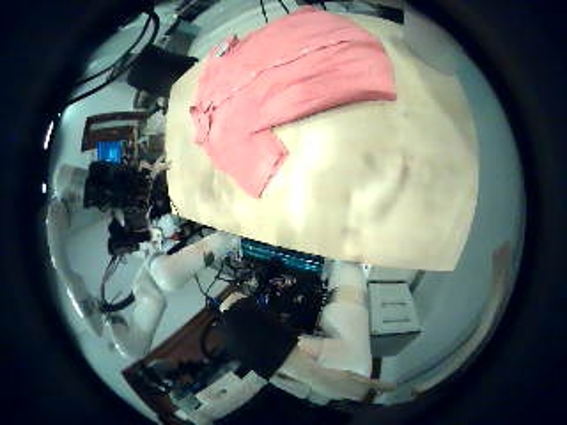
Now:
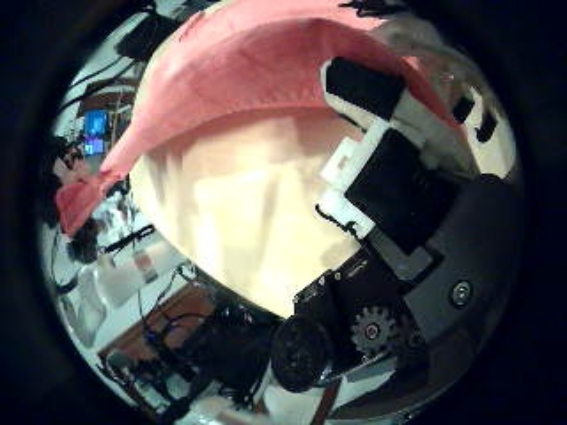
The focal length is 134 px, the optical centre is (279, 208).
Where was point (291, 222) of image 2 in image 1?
[318, 179]
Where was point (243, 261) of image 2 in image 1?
[293, 213]
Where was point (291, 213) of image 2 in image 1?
[317, 174]
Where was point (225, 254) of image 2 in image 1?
[281, 213]
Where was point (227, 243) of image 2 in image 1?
[282, 204]
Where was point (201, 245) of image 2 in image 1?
[260, 216]
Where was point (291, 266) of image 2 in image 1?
[322, 204]
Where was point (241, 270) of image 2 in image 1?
[292, 221]
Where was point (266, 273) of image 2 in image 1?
[308, 216]
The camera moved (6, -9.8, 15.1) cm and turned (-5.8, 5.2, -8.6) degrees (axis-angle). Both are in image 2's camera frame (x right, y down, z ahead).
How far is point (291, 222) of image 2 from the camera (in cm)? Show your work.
Match in image 1: (318, 179)
Lens distortion: small
Without the rotation = (318, 179) rotated by (5.8, -5.2, 8.6) degrees = (311, 171)
Parallax in y = 171 − 222 = -51 px
Pixels from centre = 171 − 208 = -37 px
Depth = (focal length × move down − pixels from centre × move ahead) / parallax = (134 × (-9.8) − (-37) × 15.1) / (-51) = (-1313.2 − (-558.7)) / (-51) = -754.5 / (-51) = 14.8 cm
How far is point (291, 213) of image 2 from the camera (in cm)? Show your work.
Match in image 1: (317, 174)
Lens distortion: small
Without the rotation = (317, 174) rotated by (5.8, -5.2, 8.6) degrees = (311, 165)
Parallax in y = 165 − 213 = -48 px
Pixels from centre = 165 − 208 = -43 px
Depth = (focal length × move down − pixels from centre × move ahead) / parallax = (134 × (-9.8) − (-43) × 15.1) / (-48) = (-1313.2 − (-649.3)) / (-48) = -663.9 / (-48) = 13.8 cm
